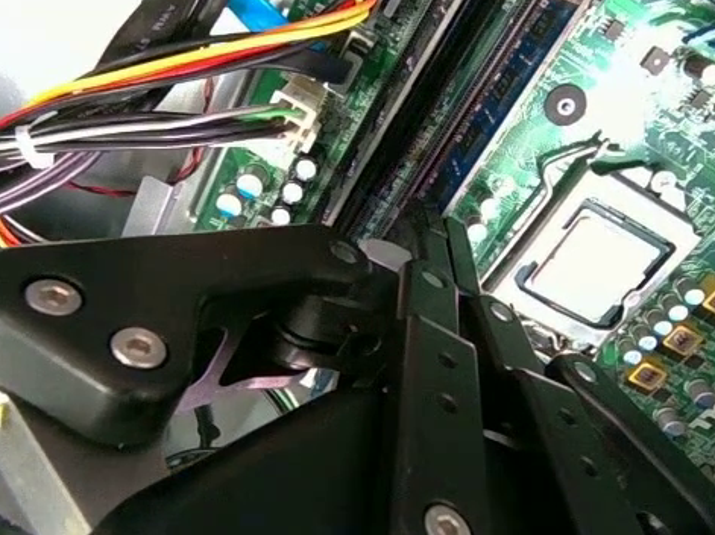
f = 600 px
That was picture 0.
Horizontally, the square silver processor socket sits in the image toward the right.
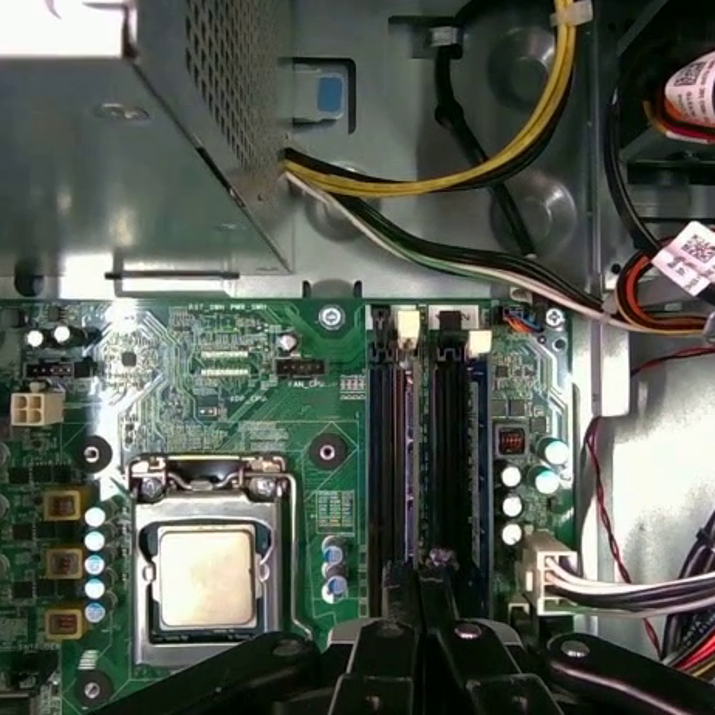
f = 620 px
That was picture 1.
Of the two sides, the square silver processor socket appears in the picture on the left.
